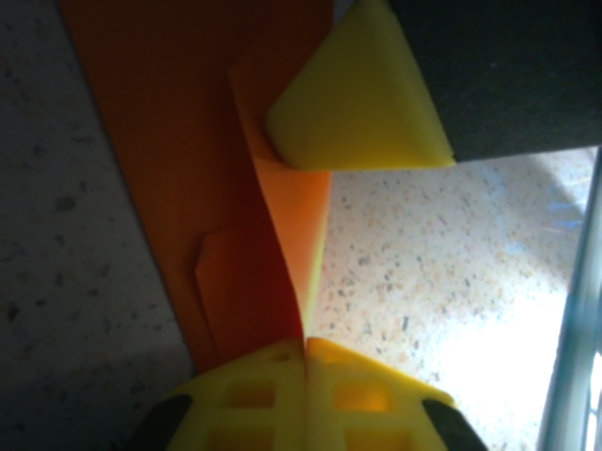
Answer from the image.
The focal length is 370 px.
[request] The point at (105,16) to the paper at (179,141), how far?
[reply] 1.4 inches.
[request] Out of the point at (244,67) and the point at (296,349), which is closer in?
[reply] The point at (296,349).
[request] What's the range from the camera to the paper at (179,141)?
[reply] 3.7 inches.
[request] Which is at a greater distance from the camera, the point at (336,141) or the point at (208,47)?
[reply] The point at (208,47).
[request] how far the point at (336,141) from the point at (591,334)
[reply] 10.3 inches.
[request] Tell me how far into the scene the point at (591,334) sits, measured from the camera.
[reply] 9.4 inches.
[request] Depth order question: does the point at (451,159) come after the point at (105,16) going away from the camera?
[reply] No.
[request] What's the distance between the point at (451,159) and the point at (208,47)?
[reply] 3.0 inches.
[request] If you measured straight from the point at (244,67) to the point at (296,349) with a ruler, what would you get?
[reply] 3.3 inches.
